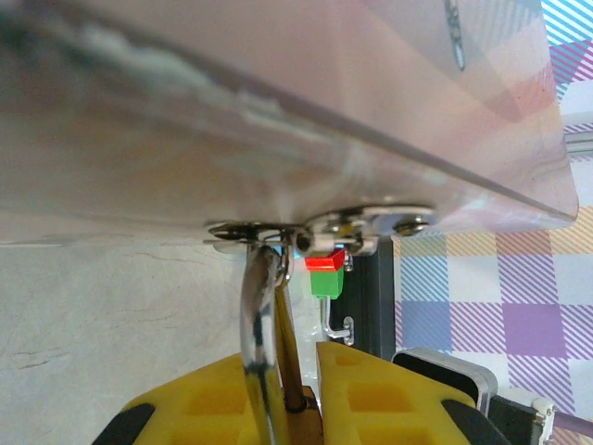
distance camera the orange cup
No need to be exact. no orange cup in this image
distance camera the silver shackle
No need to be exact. 6 cm
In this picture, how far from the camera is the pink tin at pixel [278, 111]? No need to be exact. 4 cm
